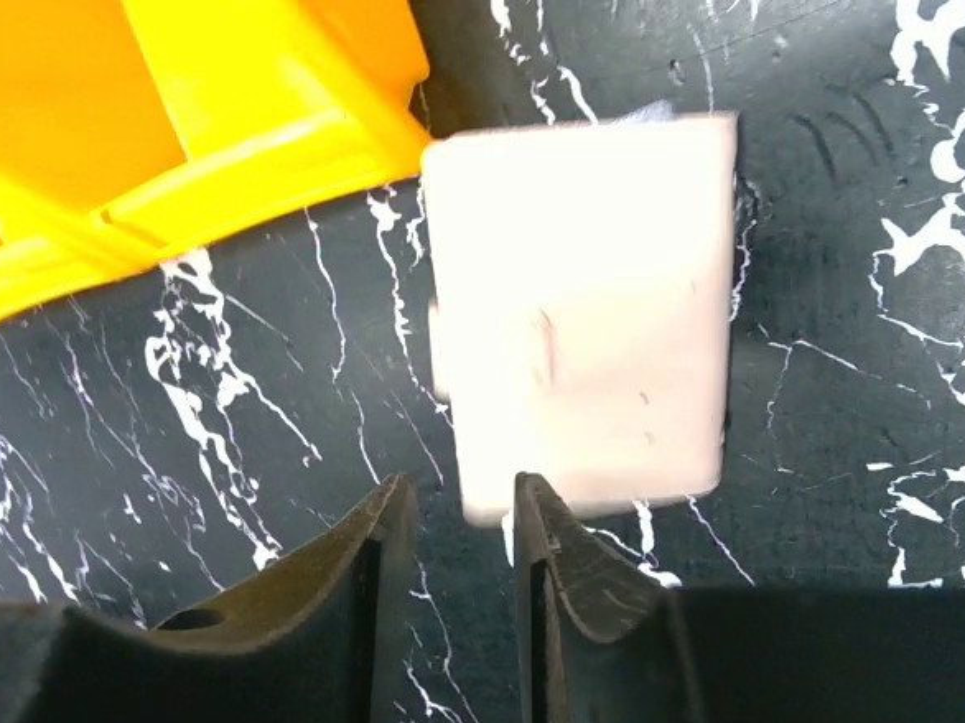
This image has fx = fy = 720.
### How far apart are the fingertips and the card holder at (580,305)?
It measures 4.5 centimeters.

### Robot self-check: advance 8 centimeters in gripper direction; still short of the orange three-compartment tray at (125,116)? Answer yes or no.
Yes

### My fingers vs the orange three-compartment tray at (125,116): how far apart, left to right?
Just about 10.9 centimeters to the left.

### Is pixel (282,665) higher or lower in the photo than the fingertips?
Pixel (282,665) is lower in the photo.

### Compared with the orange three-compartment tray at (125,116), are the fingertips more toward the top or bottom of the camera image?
The fingertips are closer to the bottom edge than the orange three-compartment tray at (125,116).

